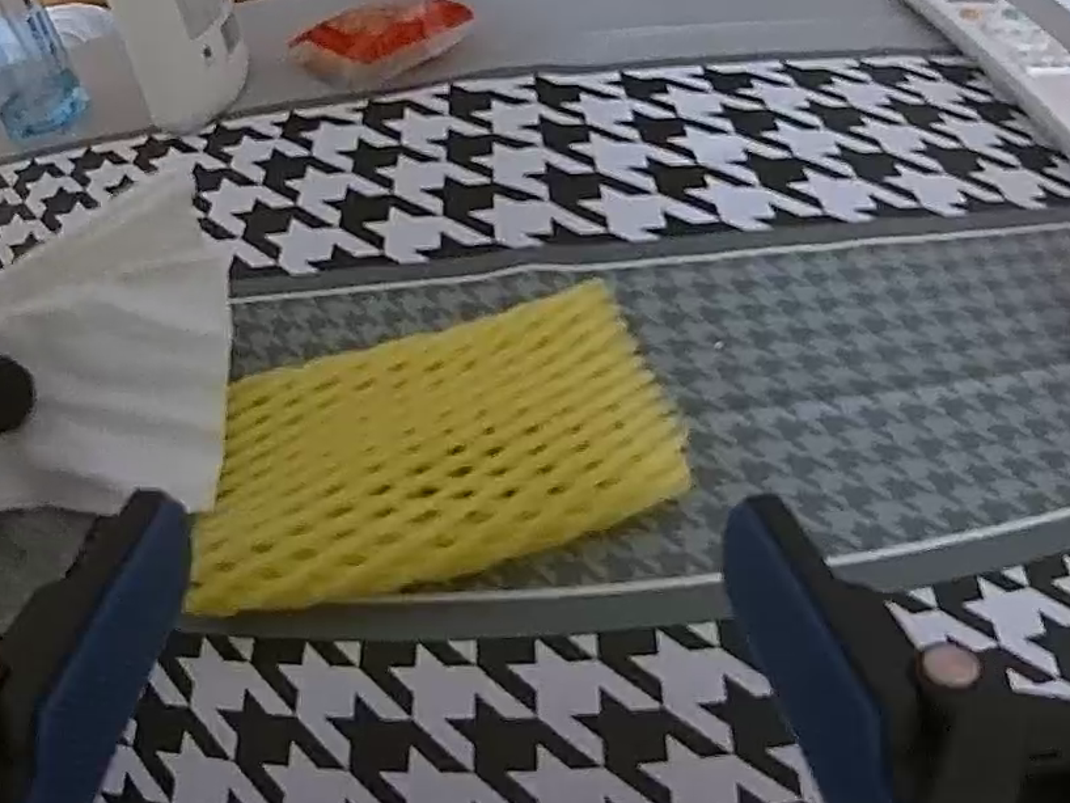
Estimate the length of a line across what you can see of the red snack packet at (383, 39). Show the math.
Real size ≈ 7.7 cm
Edges: (306, 70), (467, 6)
Size in pixels = √((467 - 306)² + (70 - 6)²) = 173 px
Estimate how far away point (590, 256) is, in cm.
22.8
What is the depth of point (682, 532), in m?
0.157
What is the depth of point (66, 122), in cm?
36.9
